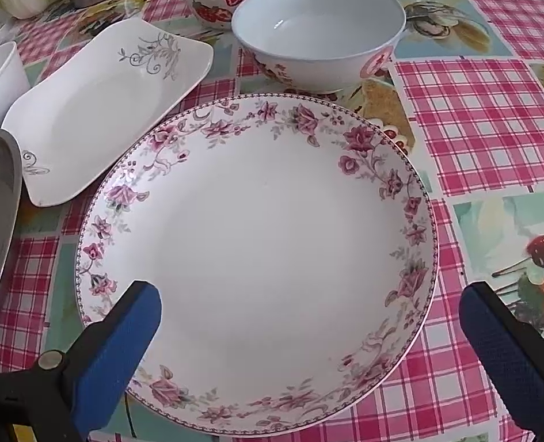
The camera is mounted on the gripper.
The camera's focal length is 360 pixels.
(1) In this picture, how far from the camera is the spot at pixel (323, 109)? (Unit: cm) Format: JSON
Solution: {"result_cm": 19.2}
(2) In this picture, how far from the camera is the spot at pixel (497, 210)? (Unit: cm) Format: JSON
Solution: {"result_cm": 17.5}
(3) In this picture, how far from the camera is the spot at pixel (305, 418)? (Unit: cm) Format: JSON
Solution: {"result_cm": 12.2}
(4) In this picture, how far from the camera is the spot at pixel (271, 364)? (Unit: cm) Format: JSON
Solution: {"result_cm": 15.5}
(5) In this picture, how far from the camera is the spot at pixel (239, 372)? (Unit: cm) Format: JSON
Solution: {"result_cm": 15.4}
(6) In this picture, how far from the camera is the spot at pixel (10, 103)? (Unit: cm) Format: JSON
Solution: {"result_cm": 26.5}
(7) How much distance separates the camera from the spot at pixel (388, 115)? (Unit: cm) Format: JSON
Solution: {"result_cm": 21.9}
